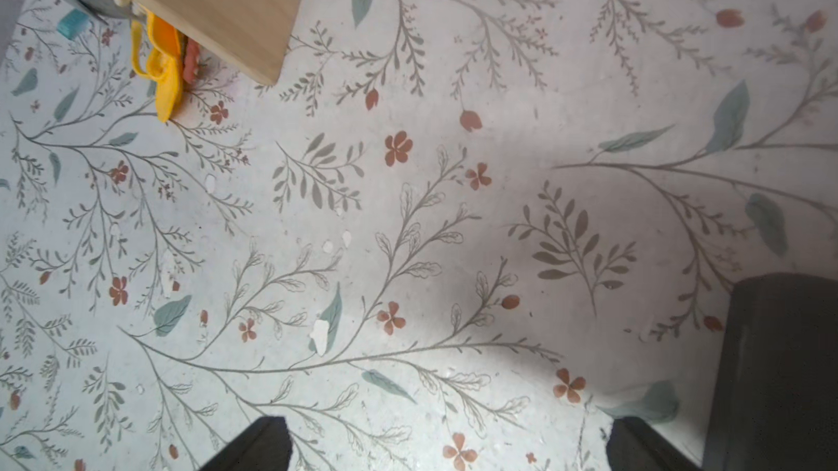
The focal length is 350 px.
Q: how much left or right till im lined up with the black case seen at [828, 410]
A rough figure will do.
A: Right by 11 cm
